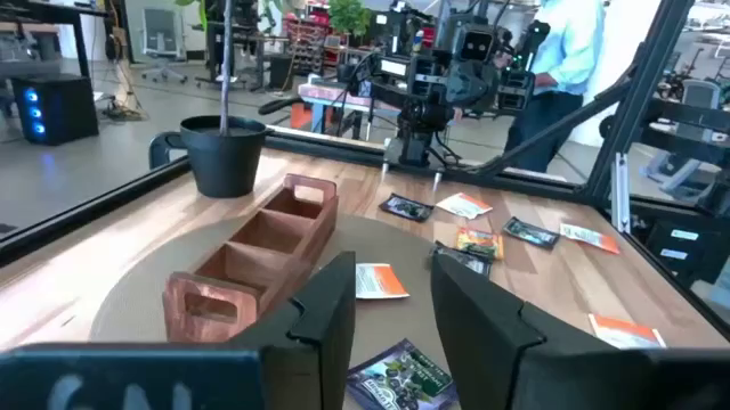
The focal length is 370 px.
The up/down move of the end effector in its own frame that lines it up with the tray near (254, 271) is 125 millimetres down.
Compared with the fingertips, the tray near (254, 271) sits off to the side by 120 millimetres left.
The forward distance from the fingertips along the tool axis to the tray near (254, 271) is 219 millimetres.
